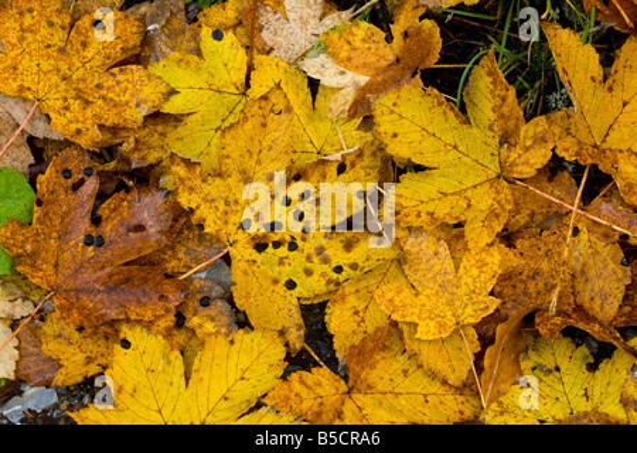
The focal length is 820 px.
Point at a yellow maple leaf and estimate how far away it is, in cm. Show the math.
Pixel: (374, 390)
Edge pixels: (269, 392), (476, 395)
Span in the image = √((476 - 269)² + (395 - 392)²) = 207 px
Physical span ≈ 11.8 cm
Depth = focal length · physical span / span in the image = 820 · 11.8 / 207 = 46.7 cm
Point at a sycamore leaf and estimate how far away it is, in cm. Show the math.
Pixel: (265, 252)
Edge pixels: (228, 128), (302, 343)
Span in the image = √((302 - 228)² + (343 - 128)²) = 227 px
Physical span ≈ 12.9 cm
Depth = focal length · physical span / span in the image = 820 · 12.9 / 227 = 46.6 cm
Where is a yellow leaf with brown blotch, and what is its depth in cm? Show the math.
Pixel: (440, 288)
Edge pixels: (378, 302), (498, 273)
Span in the image = √((498 - 378)² + (302 - 273)²) = 123 px
Physical span ≈ 6.9 cm
Depth = focal length · physical span / span in the image = 820 · 6.9 / 123 = 46.0 cm
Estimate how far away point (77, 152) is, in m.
0.48
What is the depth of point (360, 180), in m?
0.47
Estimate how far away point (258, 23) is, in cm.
48.9
